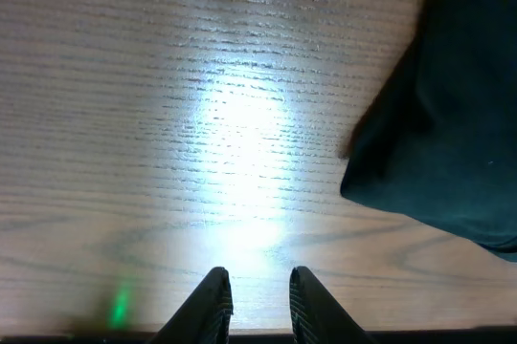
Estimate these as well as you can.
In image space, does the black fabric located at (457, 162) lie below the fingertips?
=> No.
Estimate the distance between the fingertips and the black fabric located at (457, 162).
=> 11.2 cm.
